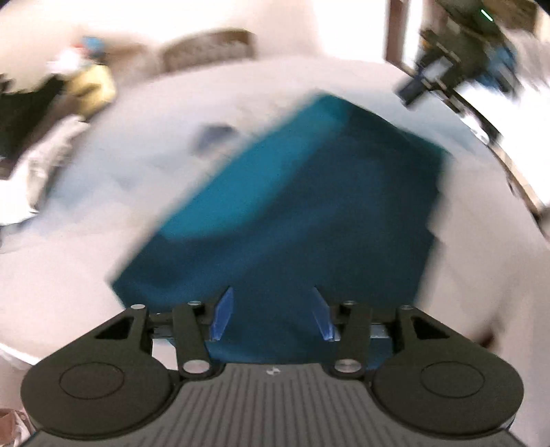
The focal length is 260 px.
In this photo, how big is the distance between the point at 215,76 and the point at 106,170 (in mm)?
359

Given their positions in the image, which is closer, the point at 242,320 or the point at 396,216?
the point at 242,320

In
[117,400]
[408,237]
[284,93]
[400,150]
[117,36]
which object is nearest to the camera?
[117,400]

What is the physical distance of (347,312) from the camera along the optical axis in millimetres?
95

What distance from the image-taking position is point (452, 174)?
308 millimetres

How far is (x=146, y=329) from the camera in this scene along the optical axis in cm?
7.7

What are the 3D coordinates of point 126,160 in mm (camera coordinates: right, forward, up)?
(-251, 367, 116)

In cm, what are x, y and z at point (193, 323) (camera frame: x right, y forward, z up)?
(-2.8, 8.1, -3.2)

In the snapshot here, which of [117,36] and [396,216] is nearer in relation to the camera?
[396,216]

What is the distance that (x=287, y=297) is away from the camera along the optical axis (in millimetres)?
218

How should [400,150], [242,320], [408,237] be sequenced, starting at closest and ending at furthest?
1. [242,320]
2. [408,237]
3. [400,150]

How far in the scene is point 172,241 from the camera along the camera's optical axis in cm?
25.5

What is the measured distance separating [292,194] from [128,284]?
0.204m

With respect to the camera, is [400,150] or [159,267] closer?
[159,267]

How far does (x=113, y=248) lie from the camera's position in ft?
0.881

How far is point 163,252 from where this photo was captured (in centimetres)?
24.8

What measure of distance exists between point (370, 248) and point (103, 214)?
0.344m

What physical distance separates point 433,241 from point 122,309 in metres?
0.345

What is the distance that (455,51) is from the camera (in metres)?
0.184

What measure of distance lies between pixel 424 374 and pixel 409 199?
0.267 metres

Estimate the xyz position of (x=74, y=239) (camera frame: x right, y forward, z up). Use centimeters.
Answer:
(-28.4, 28.1, -1.5)

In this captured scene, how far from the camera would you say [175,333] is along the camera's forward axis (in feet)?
0.244

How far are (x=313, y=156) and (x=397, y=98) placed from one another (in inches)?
11.90
